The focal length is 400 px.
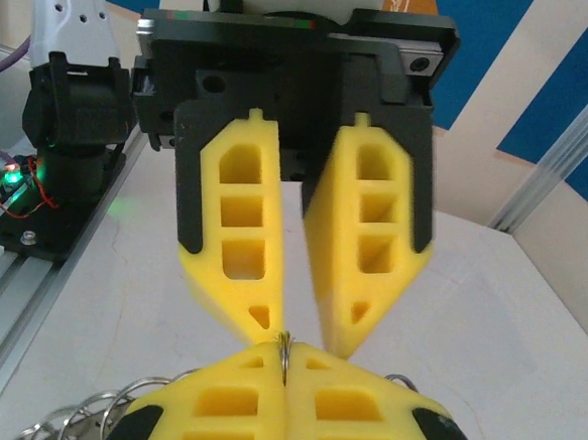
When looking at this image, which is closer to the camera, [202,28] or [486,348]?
[202,28]

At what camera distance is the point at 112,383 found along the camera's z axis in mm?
286

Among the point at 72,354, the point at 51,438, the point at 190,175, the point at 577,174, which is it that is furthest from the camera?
the point at 577,174

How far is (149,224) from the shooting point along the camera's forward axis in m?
0.431

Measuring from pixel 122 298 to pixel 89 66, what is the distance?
0.660ft

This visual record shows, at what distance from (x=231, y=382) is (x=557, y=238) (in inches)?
33.38

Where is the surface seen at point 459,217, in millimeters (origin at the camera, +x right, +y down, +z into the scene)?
(318, -4, 772)

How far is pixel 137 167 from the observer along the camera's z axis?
0.505 m

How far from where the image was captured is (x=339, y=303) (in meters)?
0.102

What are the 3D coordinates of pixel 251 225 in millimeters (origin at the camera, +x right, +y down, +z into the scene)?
(-12, 1, 110)

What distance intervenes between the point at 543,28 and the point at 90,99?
67.3 centimetres

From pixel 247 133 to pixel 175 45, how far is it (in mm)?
31

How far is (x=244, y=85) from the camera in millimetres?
108

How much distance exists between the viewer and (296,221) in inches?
21.45

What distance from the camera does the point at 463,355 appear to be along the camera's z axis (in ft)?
1.524

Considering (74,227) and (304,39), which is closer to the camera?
(304,39)

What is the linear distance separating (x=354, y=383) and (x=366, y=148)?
63 millimetres

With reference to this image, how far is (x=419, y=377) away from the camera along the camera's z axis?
1.347ft

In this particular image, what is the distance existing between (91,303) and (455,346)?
1.301 ft

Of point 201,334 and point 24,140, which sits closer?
point 201,334

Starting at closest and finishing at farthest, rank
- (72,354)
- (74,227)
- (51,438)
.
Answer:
(51,438) → (72,354) → (74,227)

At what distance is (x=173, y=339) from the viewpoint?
33.3 centimetres

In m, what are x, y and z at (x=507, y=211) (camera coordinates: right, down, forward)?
(0.444, -0.017, 0.834)
